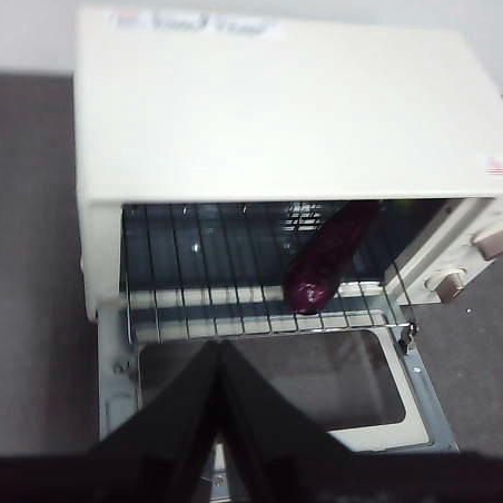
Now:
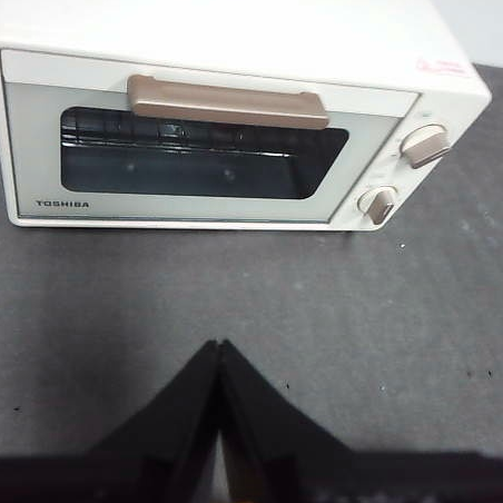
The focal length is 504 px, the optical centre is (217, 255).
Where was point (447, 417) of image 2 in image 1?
out of view
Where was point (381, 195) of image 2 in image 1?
[450, 277]
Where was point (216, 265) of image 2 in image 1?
[282, 345]
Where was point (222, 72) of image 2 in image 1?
[296, 200]
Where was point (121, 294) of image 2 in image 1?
hidden
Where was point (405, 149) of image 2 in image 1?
[476, 241]
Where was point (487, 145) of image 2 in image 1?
out of view
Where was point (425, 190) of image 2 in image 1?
hidden
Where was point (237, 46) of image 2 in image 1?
[310, 170]
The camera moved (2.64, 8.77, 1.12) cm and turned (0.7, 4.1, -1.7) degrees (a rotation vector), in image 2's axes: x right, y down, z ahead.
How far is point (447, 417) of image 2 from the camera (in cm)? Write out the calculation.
In image 1: out of view, so can't triangulate
Depth ≈ 46.3 cm
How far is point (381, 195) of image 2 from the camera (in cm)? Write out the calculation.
In image 1: (450, 277)
Lens distortion: small
Corrected for the turn = (450, 277) rotated by (-0.7, -4.1, 1.7) degrees = (407, 289)
Disparity in y = 289 - 195 = 94 px
Pixels from centre = 289 - 255 = 34 px
Depth = (focal length * move down - pixels from centre * move ahead) / disparity = (504 * 8.77 - 34 * 1.12) / 94 = (4420.08 - 38.08) / 94 = 4382 / 94 = 46.6 cm
